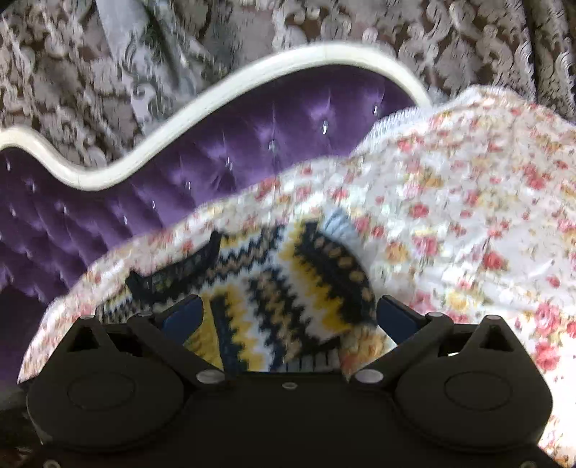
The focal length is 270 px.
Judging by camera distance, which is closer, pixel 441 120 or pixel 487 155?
pixel 487 155

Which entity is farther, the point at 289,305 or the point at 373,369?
the point at 289,305

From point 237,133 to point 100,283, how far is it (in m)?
0.373

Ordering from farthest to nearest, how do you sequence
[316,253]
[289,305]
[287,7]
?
[287,7] > [316,253] > [289,305]

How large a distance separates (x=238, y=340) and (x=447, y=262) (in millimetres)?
182

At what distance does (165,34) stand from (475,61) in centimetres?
58.1

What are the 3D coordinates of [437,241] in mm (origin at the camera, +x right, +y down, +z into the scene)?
(132, 5, 217)

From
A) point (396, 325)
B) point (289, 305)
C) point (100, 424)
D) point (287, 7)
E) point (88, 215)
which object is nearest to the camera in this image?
point (100, 424)

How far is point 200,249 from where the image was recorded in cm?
35.3

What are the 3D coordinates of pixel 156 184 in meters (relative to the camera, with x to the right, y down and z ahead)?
(-0.261, -0.100, 0.465)

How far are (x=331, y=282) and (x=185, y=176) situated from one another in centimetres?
36.6

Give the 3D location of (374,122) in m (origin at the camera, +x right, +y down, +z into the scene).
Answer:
(0.137, -0.189, 0.405)

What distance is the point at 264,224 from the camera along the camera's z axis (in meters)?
0.339

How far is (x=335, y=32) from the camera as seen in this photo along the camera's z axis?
0.363 m

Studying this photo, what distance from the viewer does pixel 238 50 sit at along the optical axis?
1.217 ft

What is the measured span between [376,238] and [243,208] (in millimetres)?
221

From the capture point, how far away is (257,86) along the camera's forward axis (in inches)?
15.30

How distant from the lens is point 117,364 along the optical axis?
2.03 inches

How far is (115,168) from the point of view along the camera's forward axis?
0.470 metres

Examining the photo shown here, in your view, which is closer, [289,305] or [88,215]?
[289,305]

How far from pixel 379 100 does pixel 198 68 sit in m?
0.299

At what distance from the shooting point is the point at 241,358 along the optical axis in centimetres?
18.3

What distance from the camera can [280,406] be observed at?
48mm
